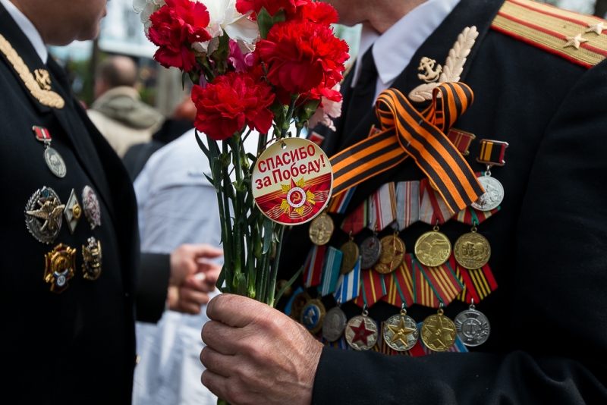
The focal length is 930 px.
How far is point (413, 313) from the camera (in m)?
0.85
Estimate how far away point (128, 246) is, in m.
1.05
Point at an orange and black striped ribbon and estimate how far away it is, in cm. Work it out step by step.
Position in the image: (414, 145)
Edges: (331, 158), (451, 142)
Apparent size = √((451 - 331)² + (158 - 142)²) = 121 px
Physical size ≈ 11.1 cm
Depth = focal length × physical size / apparent size = 930 × 11.1 / 121 = 85.3 cm
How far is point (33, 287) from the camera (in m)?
0.86
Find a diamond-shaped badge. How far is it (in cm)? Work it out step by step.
Position in the image: (72, 211)
Edges: (72, 234), (73, 189)
Apparent size = √((73 - 72)² + (234 - 189)²) = 45 px
Physical size ≈ 4.5 cm
Depth = focal length × physical size / apparent size = 930 × 4.5 / 45 = 93.0 cm
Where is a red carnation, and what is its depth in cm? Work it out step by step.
Position in the image: (303, 56)
Edges: (257, 49), (344, 62)
Apparent size = √((344 - 257)² + (62 - 49)²) = 88 px
Physical size ≈ 6.9 cm
Depth = focal length × physical size / apparent size = 930 × 6.9 / 88 = 72.9 cm
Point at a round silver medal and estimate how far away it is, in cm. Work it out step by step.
Position in the image: (44, 215)
Edges: (44, 187), (44, 243)
Apparent size = 243 - 187 = 56 px
Physical size ≈ 5.2 cm
Depth = focal length × physical size / apparent size = 930 × 5.2 / 56 = 86.4 cm
